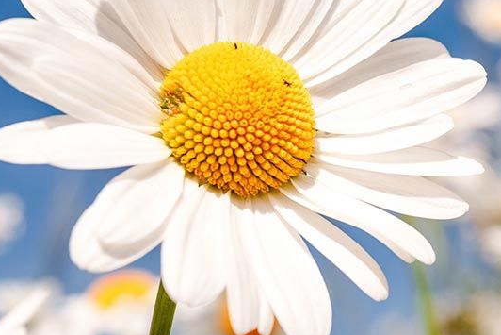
Work out how far the white petal at pixel <72, 143> is from the camera's viewpoint.
12.5 centimeters
The pollen disc at pixel <237, 117>: more than 33 centimeters from the lens or not? Reply YES or NO.
NO
What's the depth of the spot at <272, 267> in this frame?
13.2 centimeters
Compute the depth of the spot at <199, 269> in camera coordinates.
12.4 centimeters
Not the pixel distance, the real one: how far is the white petal at pixel <72, 143> from the pollen disc at pixel <237, 117>?
2.2 centimeters
Is the spot at <288, 286> less than 25 centimeters from the camera? Reply YES or NO.
YES
I need to know if the spot at <429, 53> is closer than 9 centimeters to the camera. Reply YES or NO.
NO
